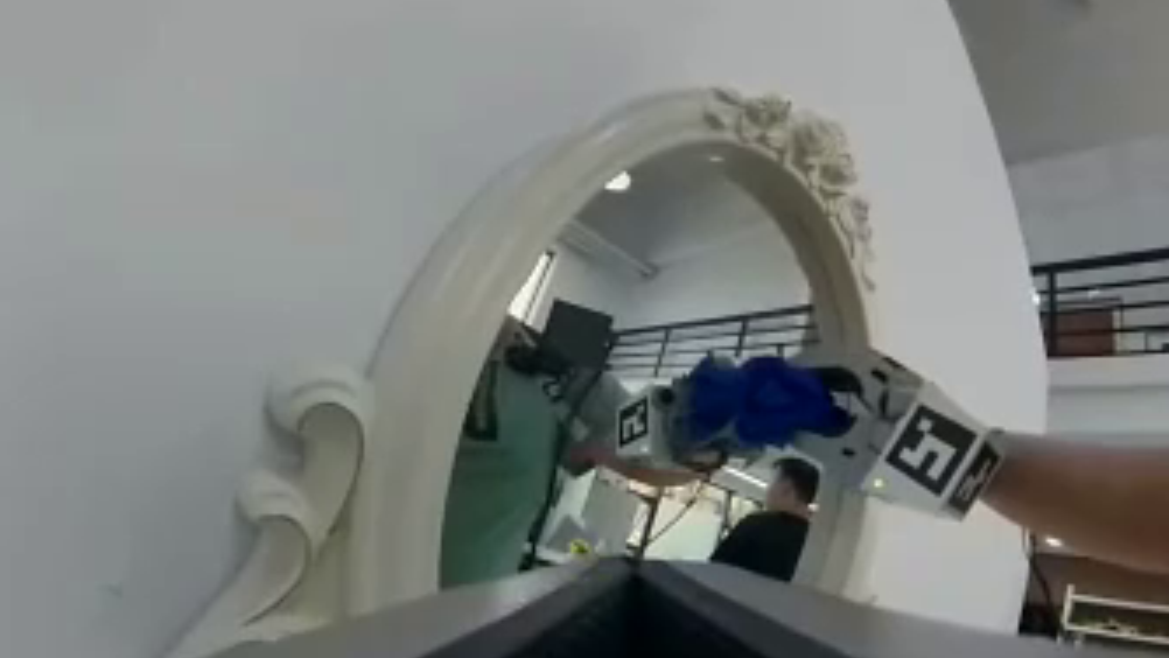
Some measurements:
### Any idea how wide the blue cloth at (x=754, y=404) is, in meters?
Something like 0.077m.

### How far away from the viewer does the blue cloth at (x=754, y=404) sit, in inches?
Its depth is about 17.5in.

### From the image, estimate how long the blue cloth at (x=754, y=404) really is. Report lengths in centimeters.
Around 14.0cm long.

